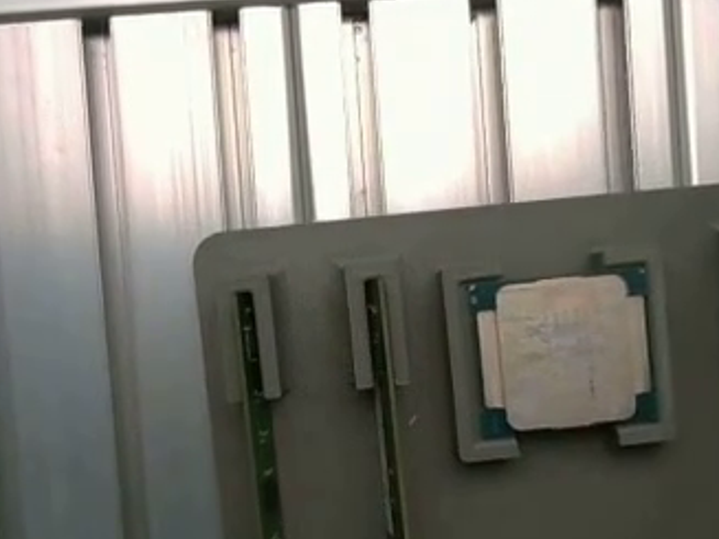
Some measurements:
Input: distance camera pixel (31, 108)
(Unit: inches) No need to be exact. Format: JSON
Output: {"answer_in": 11}
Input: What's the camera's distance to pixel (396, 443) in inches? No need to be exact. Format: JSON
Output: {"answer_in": 9}
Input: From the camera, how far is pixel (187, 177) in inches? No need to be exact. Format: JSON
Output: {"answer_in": 11}
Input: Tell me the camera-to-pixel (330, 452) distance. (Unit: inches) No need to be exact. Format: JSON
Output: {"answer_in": 10}
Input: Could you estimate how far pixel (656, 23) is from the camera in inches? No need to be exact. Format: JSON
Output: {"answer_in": 11}
